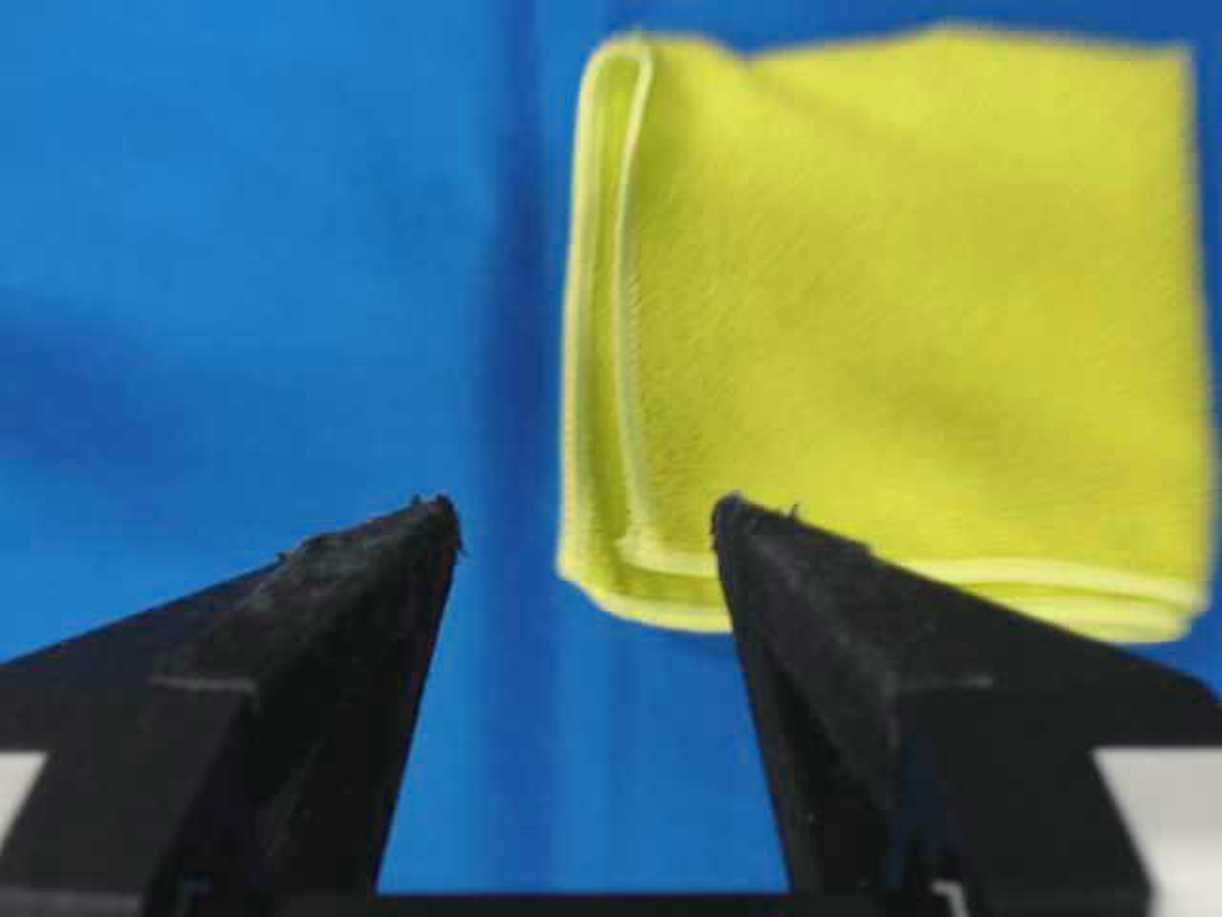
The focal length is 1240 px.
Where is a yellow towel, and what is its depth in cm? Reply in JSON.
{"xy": [884, 295], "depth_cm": 30.6}
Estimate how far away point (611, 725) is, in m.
0.304
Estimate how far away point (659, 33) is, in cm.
33.8
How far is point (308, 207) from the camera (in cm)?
34.0
